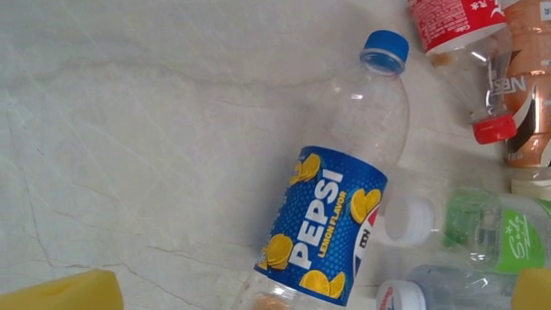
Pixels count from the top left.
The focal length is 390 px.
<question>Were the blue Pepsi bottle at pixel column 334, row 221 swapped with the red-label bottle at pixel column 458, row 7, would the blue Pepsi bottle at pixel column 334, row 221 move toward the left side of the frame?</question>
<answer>No</answer>
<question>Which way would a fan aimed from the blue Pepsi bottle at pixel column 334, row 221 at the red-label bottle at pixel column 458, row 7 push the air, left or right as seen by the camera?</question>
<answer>Right</answer>
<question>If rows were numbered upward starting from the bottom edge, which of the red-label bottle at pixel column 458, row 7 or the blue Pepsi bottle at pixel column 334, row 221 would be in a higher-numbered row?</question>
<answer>The red-label bottle</answer>
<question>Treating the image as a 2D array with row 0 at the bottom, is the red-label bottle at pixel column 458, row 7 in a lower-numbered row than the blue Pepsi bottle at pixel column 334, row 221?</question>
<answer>No</answer>
